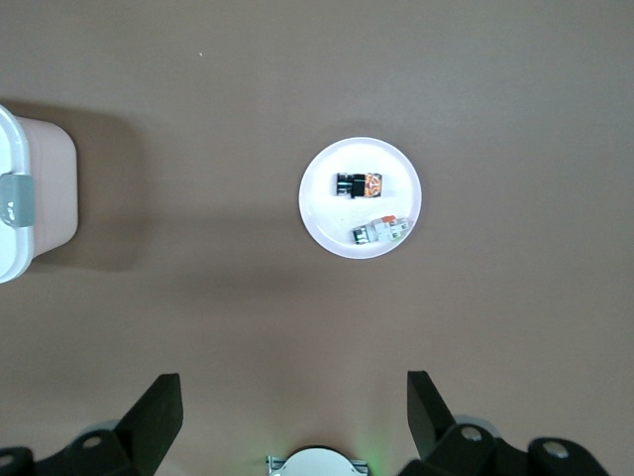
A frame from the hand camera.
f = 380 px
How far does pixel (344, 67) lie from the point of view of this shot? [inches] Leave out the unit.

22.2

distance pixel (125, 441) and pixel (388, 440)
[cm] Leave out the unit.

68.0

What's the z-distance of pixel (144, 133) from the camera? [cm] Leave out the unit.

60.0

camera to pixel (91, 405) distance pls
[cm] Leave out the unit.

71.2

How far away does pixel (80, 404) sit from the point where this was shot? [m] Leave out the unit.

0.713

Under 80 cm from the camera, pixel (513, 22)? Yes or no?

yes

